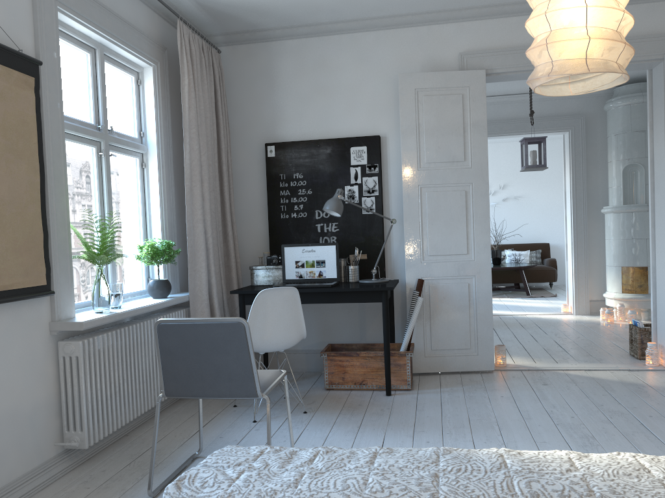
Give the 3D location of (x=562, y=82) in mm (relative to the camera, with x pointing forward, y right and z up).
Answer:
(2107, 840, 648)

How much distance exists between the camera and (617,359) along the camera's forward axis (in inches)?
188

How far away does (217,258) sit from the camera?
4.34 meters

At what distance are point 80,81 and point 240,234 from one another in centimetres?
185

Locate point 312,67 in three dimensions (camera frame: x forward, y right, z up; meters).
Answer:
(4.71, -0.17, 1.58)

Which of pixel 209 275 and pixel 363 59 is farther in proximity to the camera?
pixel 363 59

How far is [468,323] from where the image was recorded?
4.48m

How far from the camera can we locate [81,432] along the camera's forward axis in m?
2.87

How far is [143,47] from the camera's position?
12.6 feet

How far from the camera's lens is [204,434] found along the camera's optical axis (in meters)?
3.34

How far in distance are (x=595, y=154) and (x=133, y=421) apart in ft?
20.5

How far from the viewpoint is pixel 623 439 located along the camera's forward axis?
299 cm

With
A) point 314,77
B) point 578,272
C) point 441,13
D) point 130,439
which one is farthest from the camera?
point 578,272

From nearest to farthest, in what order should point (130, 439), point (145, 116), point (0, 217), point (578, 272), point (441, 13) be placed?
point (0, 217) → point (130, 439) → point (145, 116) → point (441, 13) → point (578, 272)

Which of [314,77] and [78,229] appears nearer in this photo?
[78,229]

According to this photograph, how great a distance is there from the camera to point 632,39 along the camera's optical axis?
425 centimetres

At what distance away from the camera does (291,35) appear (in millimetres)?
4677

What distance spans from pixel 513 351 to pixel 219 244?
9.35ft

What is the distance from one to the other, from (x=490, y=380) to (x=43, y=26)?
11.8 ft

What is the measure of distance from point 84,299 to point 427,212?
2.51 metres

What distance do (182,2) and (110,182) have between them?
148 cm

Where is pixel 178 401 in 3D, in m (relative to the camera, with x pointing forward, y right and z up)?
(4.05, -1.08, -1.00)

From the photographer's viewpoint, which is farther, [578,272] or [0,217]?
[578,272]
